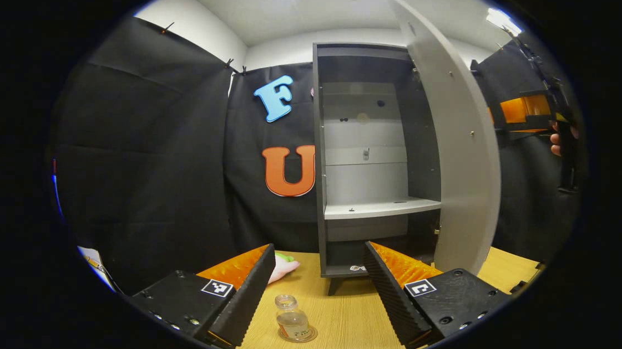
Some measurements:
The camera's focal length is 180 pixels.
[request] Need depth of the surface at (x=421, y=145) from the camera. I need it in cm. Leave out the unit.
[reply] 51.1
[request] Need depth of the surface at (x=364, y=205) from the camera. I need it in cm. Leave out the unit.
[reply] 53.6
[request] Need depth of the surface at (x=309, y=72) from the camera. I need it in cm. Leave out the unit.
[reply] 93.5
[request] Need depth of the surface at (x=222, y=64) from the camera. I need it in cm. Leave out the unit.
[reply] 82.7
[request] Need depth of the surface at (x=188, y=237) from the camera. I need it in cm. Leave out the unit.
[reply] 68.8
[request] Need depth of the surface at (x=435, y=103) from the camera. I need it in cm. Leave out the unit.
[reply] 36.7
